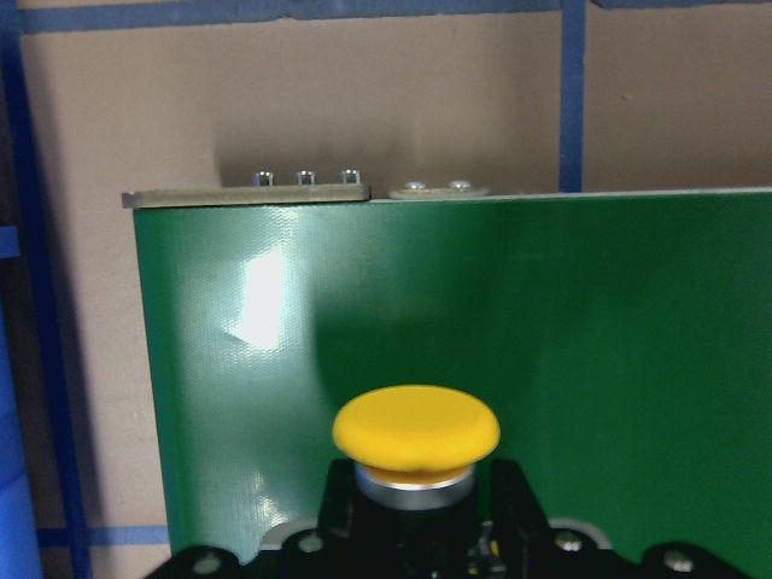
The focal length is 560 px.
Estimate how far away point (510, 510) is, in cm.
13.1
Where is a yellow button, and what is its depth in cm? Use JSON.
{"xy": [411, 428], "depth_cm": 13.0}
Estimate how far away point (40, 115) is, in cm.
24.3
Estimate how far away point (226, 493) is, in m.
0.20
